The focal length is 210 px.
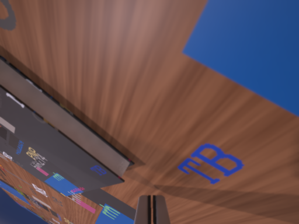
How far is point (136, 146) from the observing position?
0.315ft

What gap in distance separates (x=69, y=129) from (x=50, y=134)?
0.034 ft

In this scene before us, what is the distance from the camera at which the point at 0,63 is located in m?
0.092

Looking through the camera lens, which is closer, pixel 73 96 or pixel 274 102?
pixel 274 102

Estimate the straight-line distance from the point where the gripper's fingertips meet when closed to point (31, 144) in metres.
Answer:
0.079

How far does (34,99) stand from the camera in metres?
0.094

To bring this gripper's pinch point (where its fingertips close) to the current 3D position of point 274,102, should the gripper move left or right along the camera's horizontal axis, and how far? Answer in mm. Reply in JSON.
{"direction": "right", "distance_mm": 30}

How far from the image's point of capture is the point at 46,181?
0.181 metres

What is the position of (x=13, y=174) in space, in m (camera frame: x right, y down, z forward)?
(-0.205, 0.094, 0.310)

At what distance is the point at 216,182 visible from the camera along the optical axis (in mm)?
88

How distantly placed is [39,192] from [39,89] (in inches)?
11.51

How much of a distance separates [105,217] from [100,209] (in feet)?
0.085

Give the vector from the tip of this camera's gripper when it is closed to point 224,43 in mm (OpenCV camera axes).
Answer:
(16, -64, -70)

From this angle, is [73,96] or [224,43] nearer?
[224,43]

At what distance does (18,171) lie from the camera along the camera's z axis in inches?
10.97

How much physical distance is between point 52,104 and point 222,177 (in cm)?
8.3

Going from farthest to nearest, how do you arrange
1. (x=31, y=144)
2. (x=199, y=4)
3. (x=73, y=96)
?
(x=31, y=144), (x=73, y=96), (x=199, y=4)

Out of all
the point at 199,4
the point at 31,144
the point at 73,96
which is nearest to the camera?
the point at 199,4

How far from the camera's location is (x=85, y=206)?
0.809 ft

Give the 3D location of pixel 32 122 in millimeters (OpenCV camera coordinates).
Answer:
(-56, 5, 99)

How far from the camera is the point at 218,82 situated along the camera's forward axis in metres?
0.055

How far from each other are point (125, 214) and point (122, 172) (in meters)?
0.109

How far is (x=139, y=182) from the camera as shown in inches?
4.91

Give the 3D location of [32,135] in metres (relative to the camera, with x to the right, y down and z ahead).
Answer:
(-0.064, 0.013, 0.112)

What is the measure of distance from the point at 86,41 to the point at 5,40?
0.043 meters
